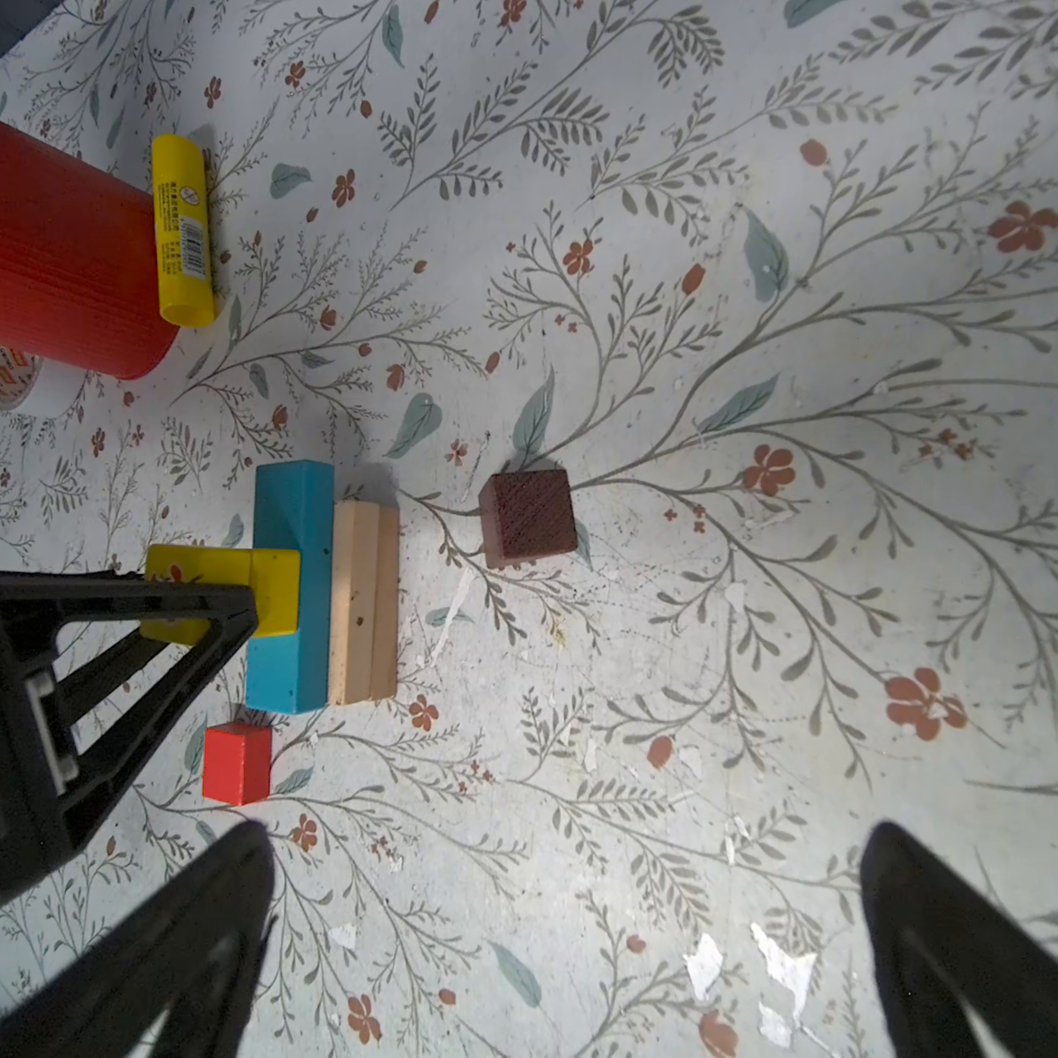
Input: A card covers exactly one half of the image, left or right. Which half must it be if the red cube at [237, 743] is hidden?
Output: left
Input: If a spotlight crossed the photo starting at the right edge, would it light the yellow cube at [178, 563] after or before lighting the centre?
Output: after
